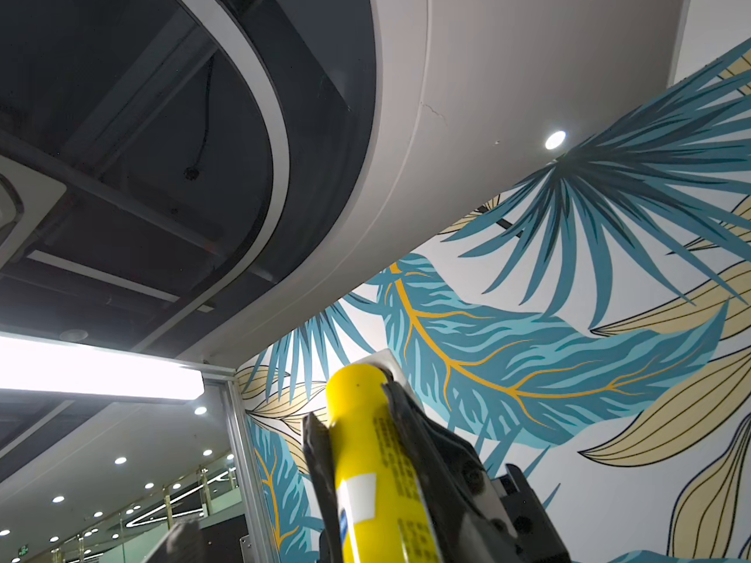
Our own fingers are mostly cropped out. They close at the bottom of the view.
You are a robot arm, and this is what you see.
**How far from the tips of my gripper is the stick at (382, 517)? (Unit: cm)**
1.4 cm

